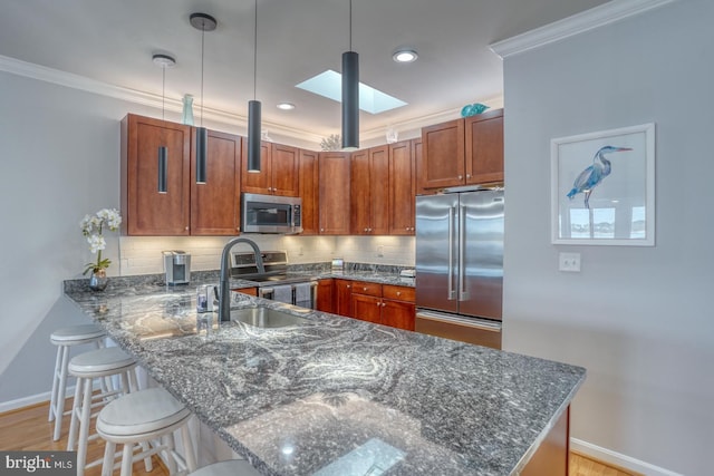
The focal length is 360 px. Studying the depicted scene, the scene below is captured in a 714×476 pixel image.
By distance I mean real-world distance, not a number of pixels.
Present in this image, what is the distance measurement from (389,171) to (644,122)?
2404 millimetres

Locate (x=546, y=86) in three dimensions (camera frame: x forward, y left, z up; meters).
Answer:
(2.43, -1.27, 1.02)

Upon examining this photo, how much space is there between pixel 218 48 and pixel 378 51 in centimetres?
114

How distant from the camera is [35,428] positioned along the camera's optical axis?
258 centimetres

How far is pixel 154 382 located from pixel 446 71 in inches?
118

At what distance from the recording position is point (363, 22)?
88.7 inches

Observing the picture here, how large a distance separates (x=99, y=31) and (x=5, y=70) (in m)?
1.14

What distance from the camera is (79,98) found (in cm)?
313

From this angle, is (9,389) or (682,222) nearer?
(682,222)

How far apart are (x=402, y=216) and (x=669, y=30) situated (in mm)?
2513

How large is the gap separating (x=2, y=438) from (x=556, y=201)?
13.2 feet

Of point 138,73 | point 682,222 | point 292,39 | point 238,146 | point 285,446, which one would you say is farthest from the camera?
point 238,146

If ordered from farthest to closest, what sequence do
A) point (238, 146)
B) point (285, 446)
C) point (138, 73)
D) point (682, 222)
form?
point (238, 146)
point (138, 73)
point (682, 222)
point (285, 446)

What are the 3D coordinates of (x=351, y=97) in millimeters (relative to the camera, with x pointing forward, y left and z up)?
(1386, 19, 538)

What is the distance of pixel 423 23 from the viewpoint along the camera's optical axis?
7.47ft

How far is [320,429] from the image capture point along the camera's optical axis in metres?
0.86

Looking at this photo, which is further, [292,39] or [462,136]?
[462,136]

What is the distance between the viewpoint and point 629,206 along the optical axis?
210cm

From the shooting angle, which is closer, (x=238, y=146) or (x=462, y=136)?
(x=462, y=136)

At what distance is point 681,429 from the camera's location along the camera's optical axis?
1.97 meters

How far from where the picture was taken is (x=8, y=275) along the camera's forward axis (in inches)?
112

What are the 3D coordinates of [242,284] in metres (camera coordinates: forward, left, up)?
(3.58, 1.13, -0.46)

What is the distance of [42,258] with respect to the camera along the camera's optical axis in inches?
117
